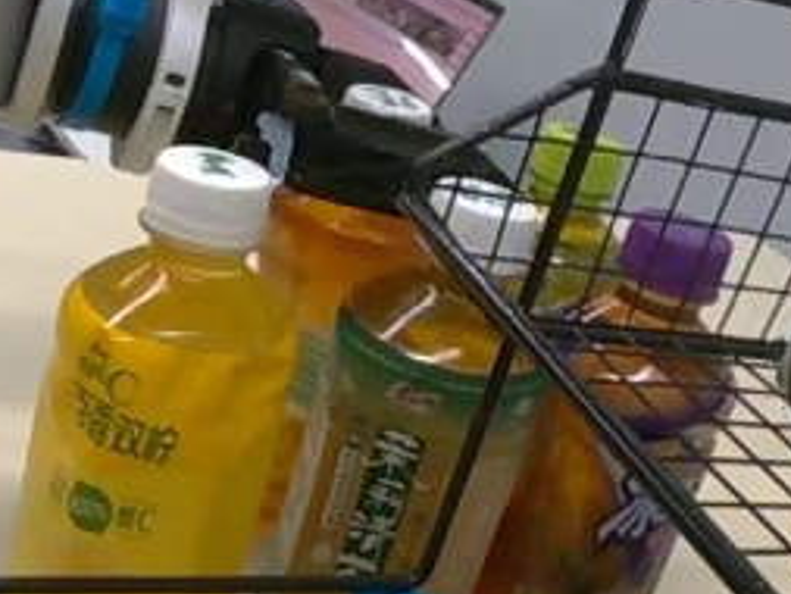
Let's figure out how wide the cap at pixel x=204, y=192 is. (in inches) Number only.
1.2
